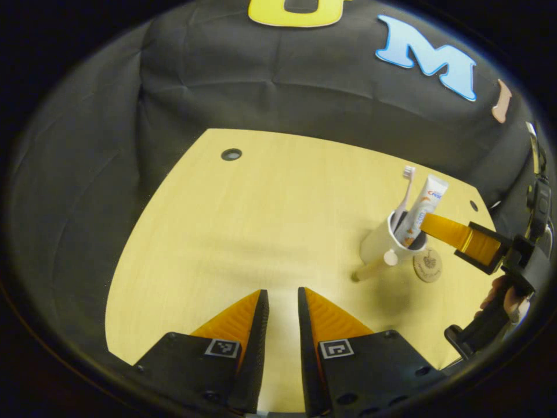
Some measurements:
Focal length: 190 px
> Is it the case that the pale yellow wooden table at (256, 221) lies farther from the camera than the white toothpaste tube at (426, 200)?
yes
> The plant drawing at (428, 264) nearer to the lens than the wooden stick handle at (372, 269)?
no
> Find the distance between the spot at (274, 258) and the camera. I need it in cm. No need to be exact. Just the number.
33
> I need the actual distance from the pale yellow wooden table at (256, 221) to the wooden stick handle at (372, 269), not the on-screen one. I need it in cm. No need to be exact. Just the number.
25
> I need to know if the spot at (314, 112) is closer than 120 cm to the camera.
yes
